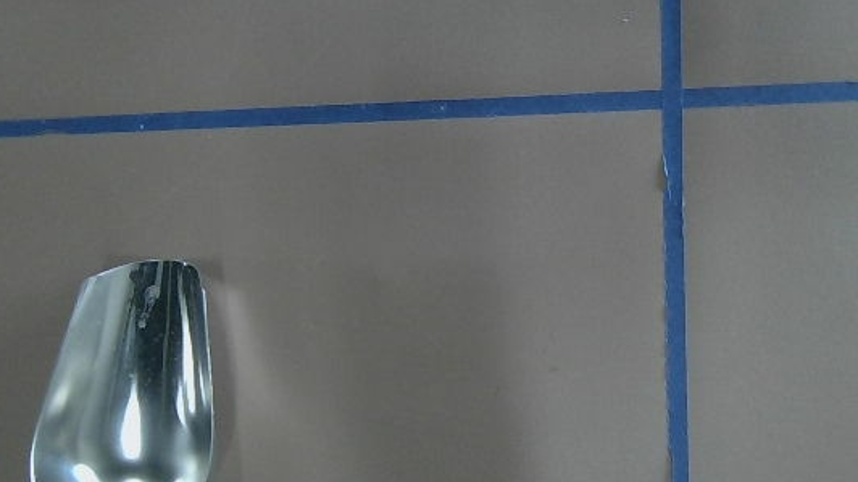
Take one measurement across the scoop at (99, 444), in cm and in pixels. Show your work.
Physical size ≈ 9.1 cm
Edges: (33, 444), (212, 444)
Size in the image = 212 − 33 = 179 px
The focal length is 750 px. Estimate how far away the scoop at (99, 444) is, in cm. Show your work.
Distance from the camera = focal length × physical size ÷ size in the image = 750 × 9.1 ÷ 179 = 38.1 cm
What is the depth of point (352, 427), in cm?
40.3
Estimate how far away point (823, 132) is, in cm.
37.2
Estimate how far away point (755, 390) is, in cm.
37.7
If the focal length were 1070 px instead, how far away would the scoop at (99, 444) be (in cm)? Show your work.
Distance from the camera = focal length × physical size ÷ size in the image = 1070 × 9.1 ÷ 179 = 54.4 cm
